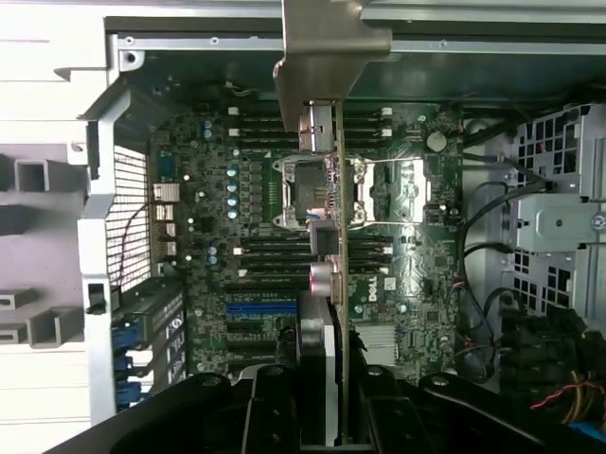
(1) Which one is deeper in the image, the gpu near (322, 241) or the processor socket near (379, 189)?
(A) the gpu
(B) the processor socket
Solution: (B)
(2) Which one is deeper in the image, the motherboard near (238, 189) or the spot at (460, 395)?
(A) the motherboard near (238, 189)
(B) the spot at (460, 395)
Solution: (A)
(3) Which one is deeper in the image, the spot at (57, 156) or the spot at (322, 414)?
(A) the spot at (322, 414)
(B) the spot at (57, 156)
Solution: (B)
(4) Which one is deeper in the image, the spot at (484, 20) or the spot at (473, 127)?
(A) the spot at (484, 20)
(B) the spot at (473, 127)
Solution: (B)
